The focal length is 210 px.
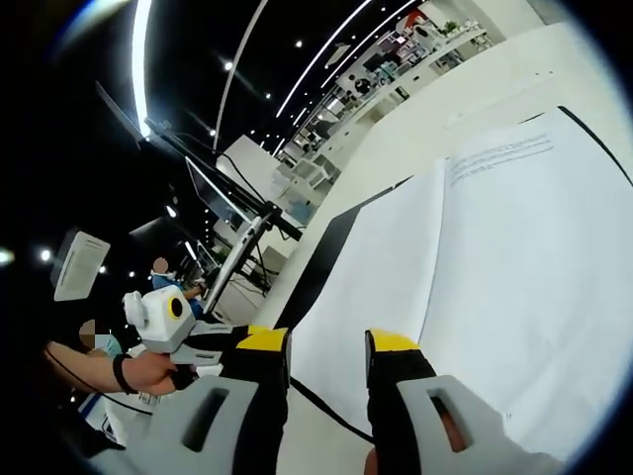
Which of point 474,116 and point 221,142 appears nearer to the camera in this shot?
point 474,116

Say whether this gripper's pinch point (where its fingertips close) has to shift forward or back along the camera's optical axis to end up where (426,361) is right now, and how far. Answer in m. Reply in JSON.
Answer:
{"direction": "back", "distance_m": 0.055}

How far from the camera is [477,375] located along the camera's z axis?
71 mm

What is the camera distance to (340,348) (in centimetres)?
18.1

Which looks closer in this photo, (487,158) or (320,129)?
(487,158)

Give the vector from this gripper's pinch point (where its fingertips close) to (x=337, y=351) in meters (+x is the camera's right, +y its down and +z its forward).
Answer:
(0.009, 0.043, 0.056)

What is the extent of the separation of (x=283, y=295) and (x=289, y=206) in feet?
12.933

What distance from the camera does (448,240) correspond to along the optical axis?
0.503ft

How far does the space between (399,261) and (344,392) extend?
0.429ft

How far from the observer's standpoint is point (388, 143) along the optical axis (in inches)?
19.88

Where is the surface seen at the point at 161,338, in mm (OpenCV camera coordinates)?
(-175, 104, 156)

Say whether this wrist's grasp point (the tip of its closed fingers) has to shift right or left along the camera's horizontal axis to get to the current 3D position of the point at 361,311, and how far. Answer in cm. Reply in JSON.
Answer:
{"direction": "right", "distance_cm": 3.2}

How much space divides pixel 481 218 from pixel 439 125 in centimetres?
29.6

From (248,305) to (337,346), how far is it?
1.580 metres

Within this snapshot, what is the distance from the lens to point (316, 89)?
4.722 metres

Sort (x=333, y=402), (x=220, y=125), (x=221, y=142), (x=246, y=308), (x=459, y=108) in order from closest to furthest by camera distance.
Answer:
(x=333, y=402) → (x=459, y=108) → (x=246, y=308) → (x=220, y=125) → (x=221, y=142)

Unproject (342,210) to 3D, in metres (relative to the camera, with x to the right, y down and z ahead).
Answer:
(0.040, -0.070, 0.457)

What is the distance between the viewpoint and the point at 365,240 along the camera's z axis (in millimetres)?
284

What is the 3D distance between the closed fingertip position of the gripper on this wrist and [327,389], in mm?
76

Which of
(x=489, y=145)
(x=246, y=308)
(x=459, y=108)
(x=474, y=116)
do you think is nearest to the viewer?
(x=489, y=145)

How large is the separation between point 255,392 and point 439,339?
111 millimetres

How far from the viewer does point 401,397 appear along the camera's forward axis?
52 millimetres

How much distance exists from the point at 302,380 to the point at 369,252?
0.171 meters

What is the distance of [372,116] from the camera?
97.94 inches

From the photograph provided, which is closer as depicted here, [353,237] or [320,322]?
[320,322]

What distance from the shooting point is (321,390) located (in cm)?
15.9

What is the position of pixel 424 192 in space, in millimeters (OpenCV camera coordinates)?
(120, -59, 225)
